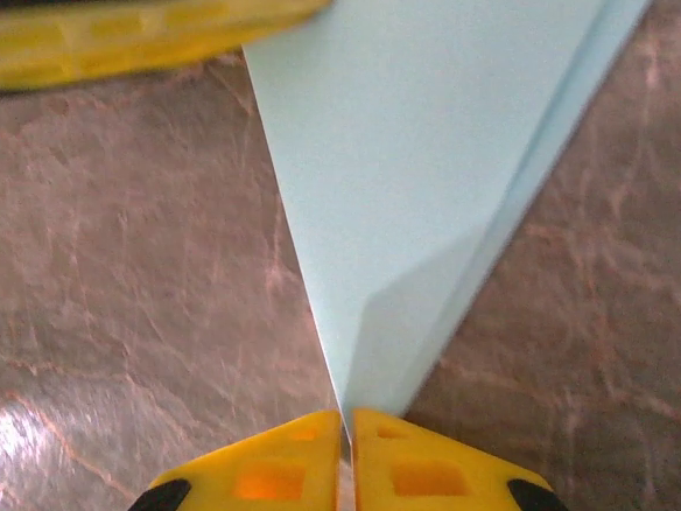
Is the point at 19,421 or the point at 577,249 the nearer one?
the point at 577,249

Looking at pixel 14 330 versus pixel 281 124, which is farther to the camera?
pixel 14 330

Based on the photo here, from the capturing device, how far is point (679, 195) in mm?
65

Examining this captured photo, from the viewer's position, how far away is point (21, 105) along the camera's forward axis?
0.142 meters

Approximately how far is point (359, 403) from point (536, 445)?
34 millimetres

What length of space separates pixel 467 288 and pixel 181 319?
0.073 meters

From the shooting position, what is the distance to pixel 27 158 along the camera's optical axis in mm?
143

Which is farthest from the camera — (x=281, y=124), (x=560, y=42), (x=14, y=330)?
(x=14, y=330)

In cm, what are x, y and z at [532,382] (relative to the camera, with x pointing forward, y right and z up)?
(7.7, 3.3, -2.2)

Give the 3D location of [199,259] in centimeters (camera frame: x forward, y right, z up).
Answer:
(11.1, -3.4, -0.1)

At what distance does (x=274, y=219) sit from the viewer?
0.099m

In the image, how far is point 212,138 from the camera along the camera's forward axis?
0.106 meters

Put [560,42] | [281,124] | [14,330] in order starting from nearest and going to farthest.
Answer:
1. [560,42]
2. [281,124]
3. [14,330]

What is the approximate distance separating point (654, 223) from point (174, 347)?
0.108 meters

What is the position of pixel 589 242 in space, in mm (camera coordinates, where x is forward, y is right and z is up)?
(71, 39, 2)

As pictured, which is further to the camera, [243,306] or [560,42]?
[243,306]

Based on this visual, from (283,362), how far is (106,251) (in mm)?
65

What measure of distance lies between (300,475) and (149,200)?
8.0 cm

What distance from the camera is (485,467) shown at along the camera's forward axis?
6.6 cm

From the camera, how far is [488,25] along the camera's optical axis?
0.074 meters

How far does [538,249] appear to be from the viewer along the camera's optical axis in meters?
0.074

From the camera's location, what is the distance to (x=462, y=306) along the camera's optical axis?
0.081 meters

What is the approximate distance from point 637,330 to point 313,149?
0.214ft
